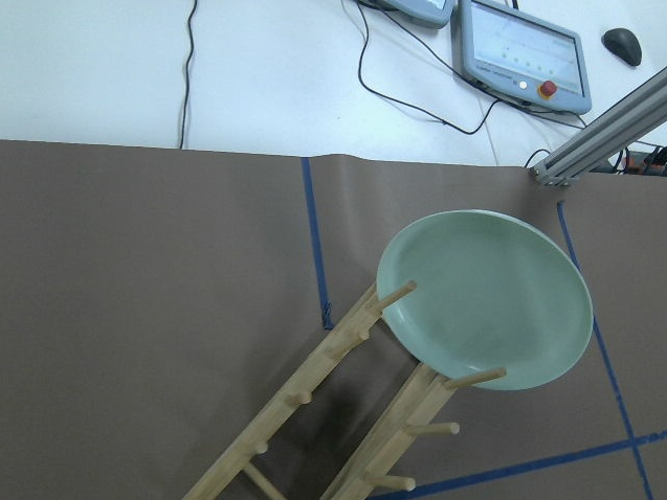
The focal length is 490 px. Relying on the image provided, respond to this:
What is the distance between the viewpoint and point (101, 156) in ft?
1.739

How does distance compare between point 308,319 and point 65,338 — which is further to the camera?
point 308,319

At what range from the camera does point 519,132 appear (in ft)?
3.051

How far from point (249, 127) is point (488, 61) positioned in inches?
19.48

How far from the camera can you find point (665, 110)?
22.78 inches

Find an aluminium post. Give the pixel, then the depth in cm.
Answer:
[606, 136], 62.9 cm

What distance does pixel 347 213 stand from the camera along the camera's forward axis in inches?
23.94

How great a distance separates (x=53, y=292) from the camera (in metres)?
0.465

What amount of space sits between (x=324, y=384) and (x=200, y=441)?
135 millimetres

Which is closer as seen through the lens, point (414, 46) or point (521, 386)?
point (521, 386)

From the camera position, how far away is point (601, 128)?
0.634 m

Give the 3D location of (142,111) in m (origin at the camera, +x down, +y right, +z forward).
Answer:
(-0.194, -0.266, 0.680)

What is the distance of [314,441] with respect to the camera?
1.614 feet

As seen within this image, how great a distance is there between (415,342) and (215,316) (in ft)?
0.680

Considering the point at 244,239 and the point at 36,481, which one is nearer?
the point at 36,481

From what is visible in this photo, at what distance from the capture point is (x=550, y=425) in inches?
23.41

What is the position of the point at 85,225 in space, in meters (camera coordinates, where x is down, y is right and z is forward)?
(-0.025, -0.253, 0.497)

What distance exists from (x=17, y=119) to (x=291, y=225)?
1.238 ft
